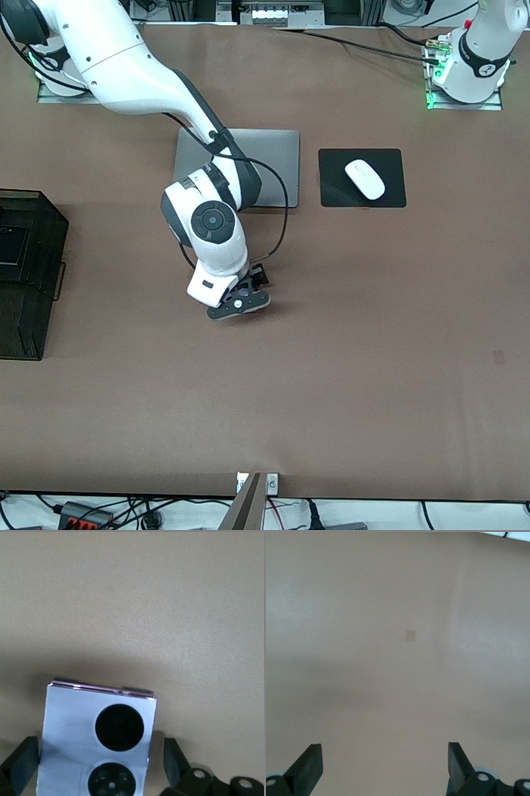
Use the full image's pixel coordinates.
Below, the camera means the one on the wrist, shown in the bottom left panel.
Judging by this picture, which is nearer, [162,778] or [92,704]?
[92,704]

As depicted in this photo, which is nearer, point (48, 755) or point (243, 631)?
point (48, 755)

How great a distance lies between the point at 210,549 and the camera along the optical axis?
0.519ft

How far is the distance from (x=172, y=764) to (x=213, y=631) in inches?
3.80

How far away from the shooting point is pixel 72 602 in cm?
15.3

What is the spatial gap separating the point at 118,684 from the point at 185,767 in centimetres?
7.0

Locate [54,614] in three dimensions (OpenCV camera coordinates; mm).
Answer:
(-57, -37, 153)

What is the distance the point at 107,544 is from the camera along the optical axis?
0.15 metres

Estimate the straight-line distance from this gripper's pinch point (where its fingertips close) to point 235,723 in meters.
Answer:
0.10

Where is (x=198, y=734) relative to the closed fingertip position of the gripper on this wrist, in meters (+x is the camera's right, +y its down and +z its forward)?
(0.072, -0.007, 0.001)

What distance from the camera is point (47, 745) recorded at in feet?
0.45

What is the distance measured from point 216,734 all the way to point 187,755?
0.090ft

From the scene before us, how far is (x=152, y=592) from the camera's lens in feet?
0.51

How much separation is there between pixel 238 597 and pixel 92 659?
116 millimetres

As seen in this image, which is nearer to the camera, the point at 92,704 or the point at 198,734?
the point at 92,704

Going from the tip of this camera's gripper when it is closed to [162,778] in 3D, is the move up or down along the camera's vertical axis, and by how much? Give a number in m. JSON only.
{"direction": "down", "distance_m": 0.027}

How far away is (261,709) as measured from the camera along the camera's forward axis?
16.5 centimetres

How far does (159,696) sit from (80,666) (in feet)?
0.20

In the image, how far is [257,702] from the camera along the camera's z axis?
0.540 feet

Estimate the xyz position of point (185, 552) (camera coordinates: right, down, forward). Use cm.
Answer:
(3.9, -8.1, 15.7)

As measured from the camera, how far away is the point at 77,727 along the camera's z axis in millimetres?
139

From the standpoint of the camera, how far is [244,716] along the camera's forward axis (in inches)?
6.48

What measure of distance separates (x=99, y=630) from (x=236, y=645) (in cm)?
10.2

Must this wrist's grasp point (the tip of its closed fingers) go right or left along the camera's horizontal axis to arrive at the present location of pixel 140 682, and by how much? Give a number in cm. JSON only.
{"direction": "right", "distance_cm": 2.8}

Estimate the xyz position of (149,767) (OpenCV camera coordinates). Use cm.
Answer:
(1.3, 7.8, 16.2)
